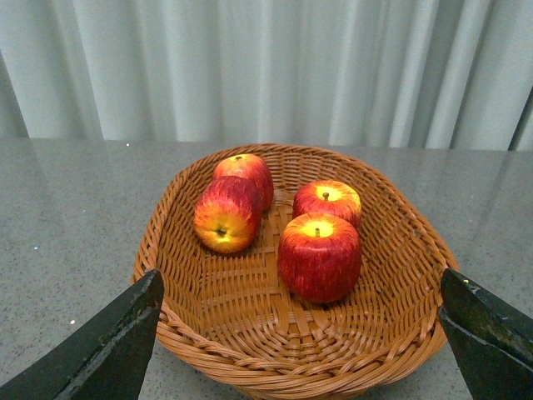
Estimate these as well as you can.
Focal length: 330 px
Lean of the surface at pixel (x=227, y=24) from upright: 3 degrees
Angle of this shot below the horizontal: 28 degrees
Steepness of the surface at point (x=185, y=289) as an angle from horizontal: 55 degrees
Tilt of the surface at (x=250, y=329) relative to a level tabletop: 2 degrees
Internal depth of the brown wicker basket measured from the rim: 5.6 centimetres
